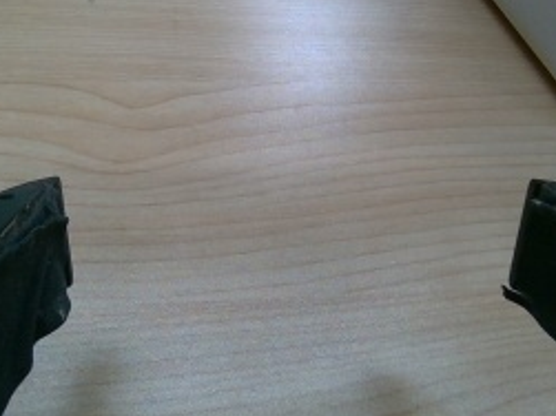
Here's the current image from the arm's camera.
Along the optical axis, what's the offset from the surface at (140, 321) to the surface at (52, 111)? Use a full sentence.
The distance from the camera to the surface at (52, 111) minus the distance to the surface at (140, 321) comes out to 1.5 inches.

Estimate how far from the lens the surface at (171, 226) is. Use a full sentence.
The range from the camera to the surface at (171, 226) is 5.3 inches.

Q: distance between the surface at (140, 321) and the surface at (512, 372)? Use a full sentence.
The estimated distance from the surface at (512, 372) to the surface at (140, 321) is 3.7 inches.

